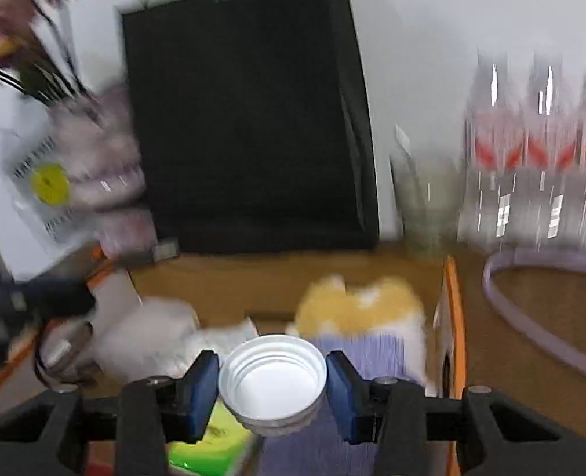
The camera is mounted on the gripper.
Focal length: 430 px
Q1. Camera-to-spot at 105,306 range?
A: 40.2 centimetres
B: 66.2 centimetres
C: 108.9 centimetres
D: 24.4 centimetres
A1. A

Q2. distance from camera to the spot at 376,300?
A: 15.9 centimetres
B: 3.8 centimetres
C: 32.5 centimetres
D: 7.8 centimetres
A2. C

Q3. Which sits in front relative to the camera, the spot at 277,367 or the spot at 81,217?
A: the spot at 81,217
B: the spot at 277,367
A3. B

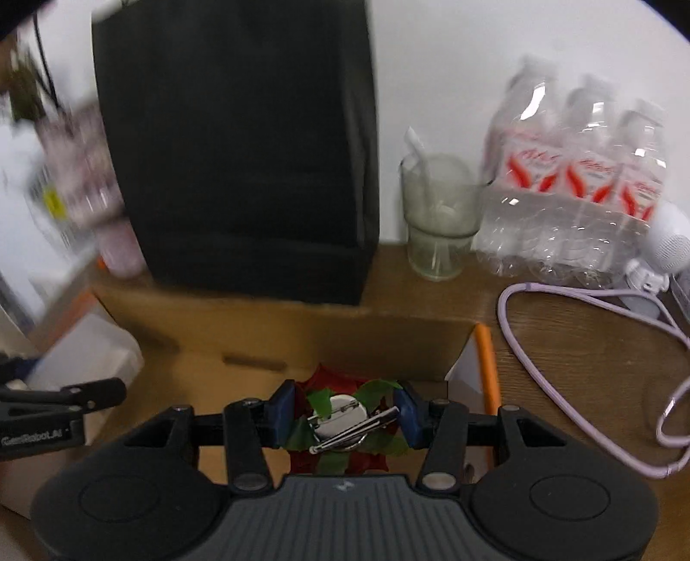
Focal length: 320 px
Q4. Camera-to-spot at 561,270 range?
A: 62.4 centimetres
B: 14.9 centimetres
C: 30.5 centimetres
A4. C

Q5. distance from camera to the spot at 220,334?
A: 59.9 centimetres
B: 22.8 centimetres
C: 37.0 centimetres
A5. B

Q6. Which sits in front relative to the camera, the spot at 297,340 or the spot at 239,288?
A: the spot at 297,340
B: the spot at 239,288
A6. A

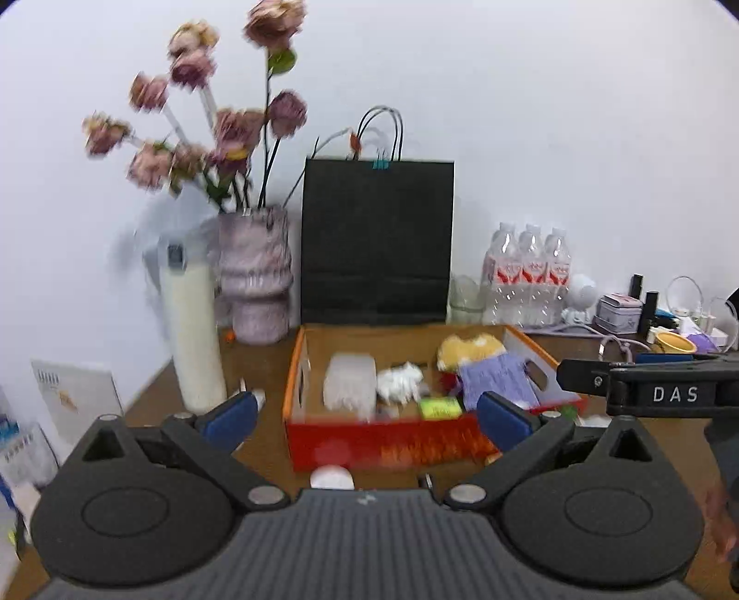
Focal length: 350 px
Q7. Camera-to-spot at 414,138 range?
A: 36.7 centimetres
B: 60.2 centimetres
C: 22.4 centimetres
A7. B

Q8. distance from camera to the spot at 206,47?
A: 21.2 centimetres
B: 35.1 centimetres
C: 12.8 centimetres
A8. B

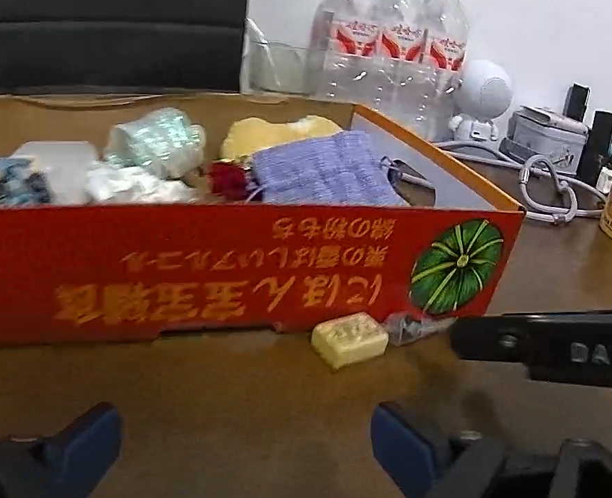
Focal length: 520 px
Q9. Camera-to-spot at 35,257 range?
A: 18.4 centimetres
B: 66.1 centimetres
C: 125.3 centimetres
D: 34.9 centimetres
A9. A

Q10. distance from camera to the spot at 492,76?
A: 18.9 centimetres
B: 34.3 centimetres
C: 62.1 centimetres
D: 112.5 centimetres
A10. C

